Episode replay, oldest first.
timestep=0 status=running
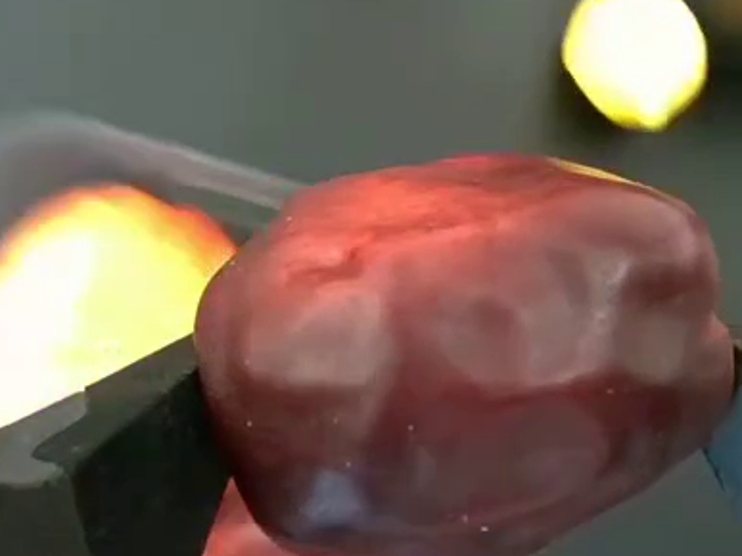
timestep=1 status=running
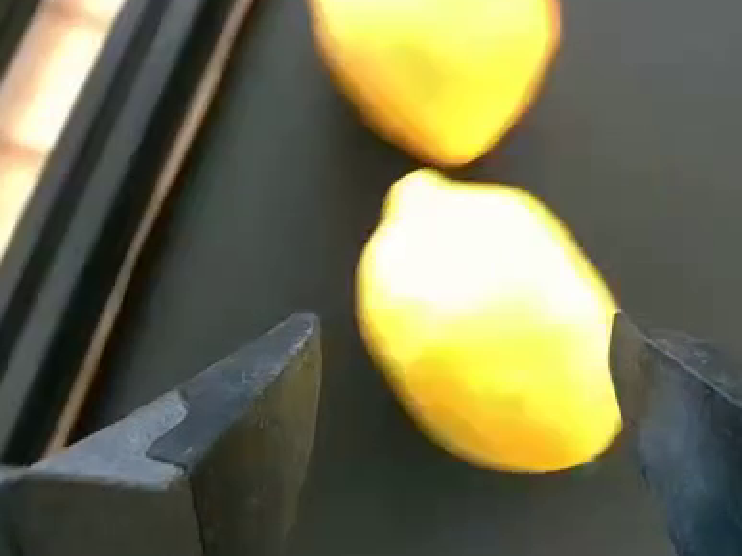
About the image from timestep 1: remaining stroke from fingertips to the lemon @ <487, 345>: 0.01 m.
